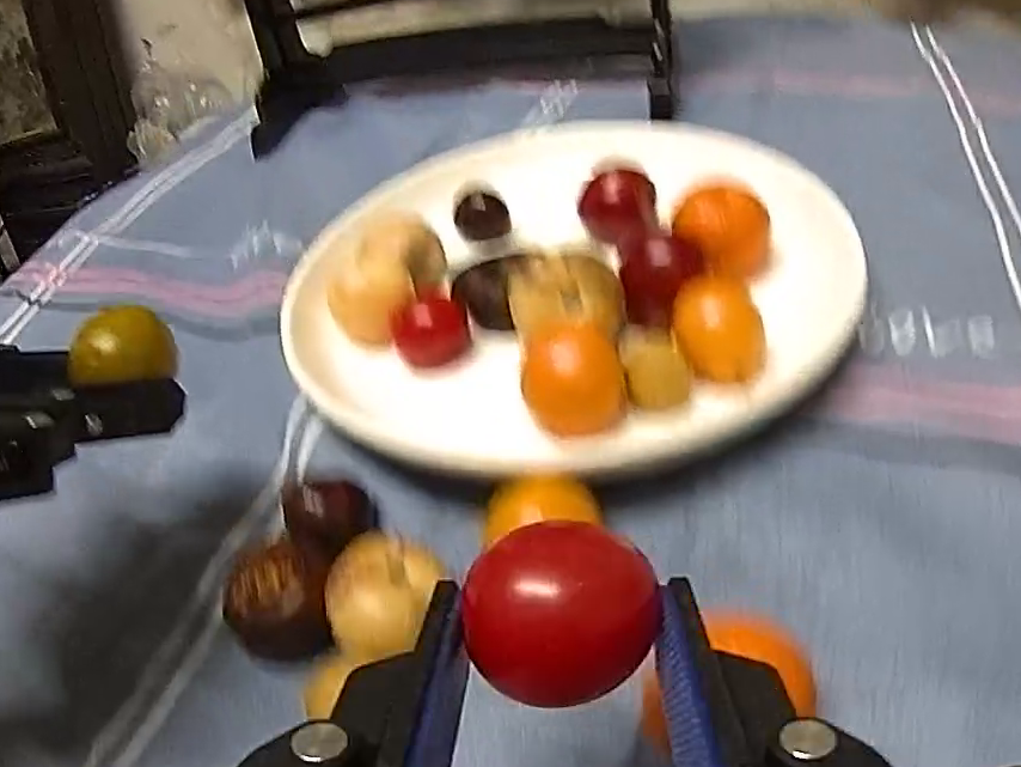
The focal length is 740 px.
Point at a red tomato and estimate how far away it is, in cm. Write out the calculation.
Position in the image: (560, 612)
Edges: (460, 613), (660, 613)
Apparent span = 660 - 460 = 200 px
Actual span ≈ 3.1 cm
Distance = focal length × actual span / apparent span = 740 × 3.1 / 200 = 11.5 cm
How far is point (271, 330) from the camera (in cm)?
34.8
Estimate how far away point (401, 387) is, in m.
0.304
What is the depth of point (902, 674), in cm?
18.8
